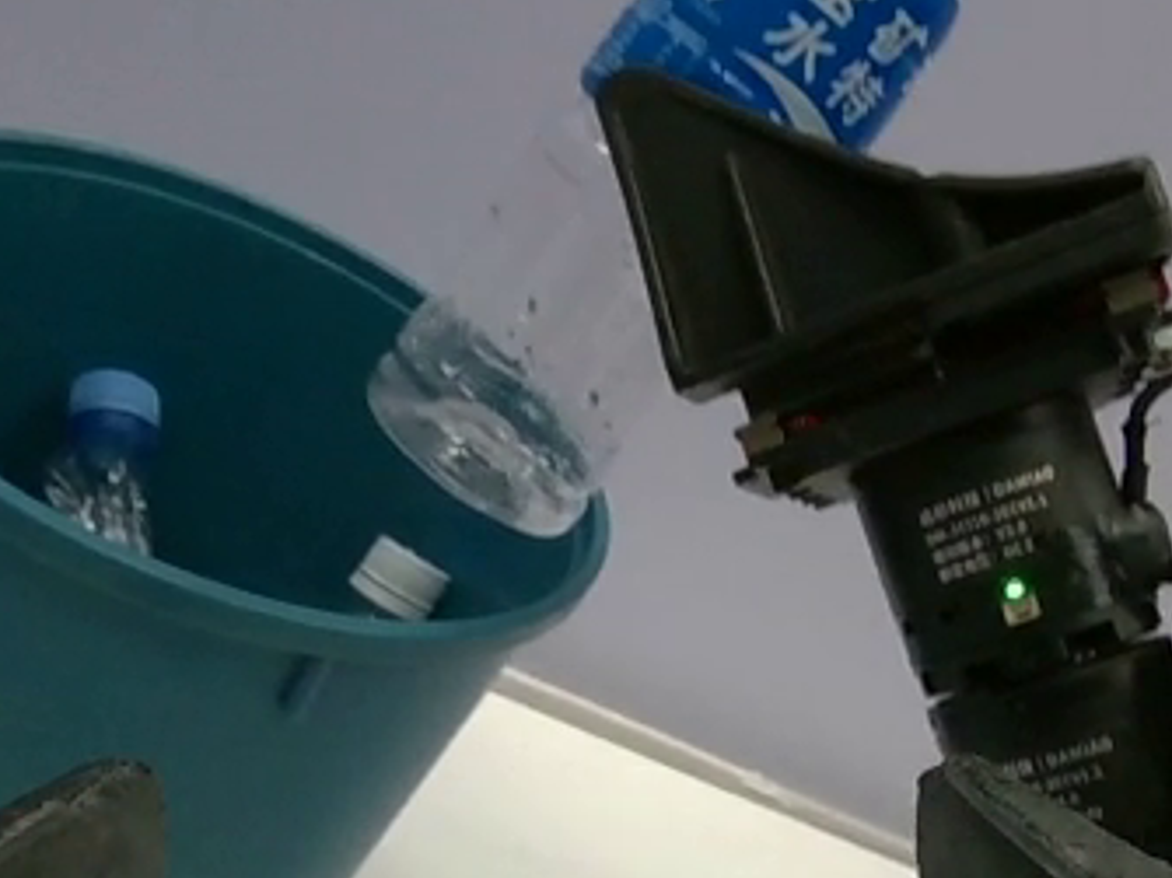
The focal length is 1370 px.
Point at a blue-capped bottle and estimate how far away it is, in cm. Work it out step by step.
Position in the image: (99, 473)
Edge pixels: (55, 457), (146, 462)
Size in pixels = sqrt((146 - 55)^2 + (462 - 457)^2) = 91 px
Real size: about 3.2 cm
Depth = focal length * real size / size in pixels = 1370 * 3.2 / 91 = 48.2 cm
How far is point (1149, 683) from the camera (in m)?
0.281
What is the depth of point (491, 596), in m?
0.467
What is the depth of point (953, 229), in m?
0.269
